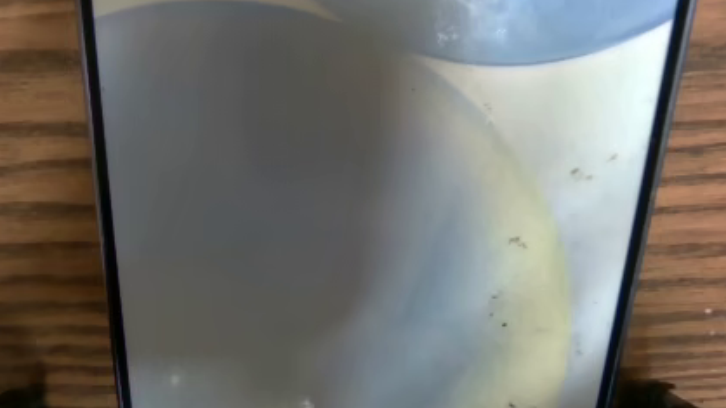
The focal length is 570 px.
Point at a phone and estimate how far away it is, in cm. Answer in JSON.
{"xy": [381, 75], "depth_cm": 7.3}
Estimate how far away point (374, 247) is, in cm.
8.0
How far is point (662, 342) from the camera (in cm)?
9.2
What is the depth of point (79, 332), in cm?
9.2
